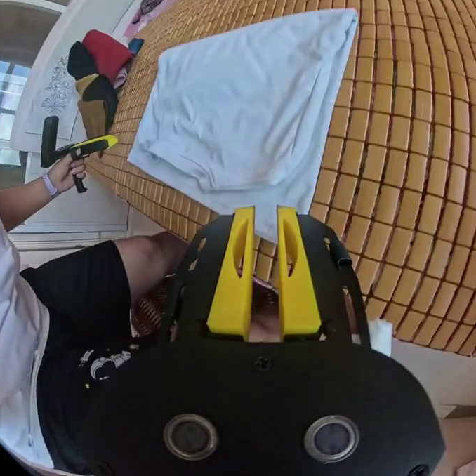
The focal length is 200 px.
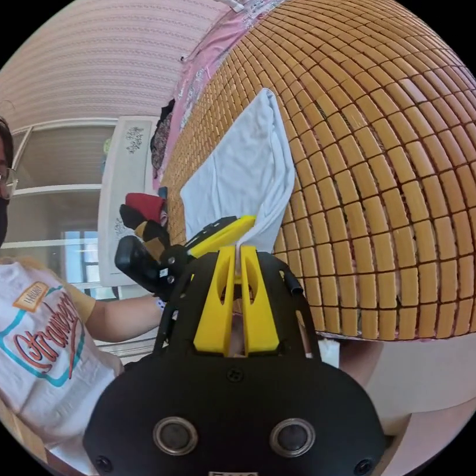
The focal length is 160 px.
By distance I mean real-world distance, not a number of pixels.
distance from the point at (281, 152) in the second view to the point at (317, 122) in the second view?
66 mm
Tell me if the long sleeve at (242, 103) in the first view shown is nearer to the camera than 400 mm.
yes
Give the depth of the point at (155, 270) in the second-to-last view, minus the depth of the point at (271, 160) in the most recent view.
216 mm
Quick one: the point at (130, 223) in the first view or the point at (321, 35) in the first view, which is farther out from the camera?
the point at (130, 223) in the first view
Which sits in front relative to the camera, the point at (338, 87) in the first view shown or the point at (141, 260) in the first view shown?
the point at (338, 87) in the first view shown
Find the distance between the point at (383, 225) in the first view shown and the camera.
151 mm
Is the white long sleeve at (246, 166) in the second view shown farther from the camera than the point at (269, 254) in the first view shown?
yes
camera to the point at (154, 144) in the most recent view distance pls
1062 mm
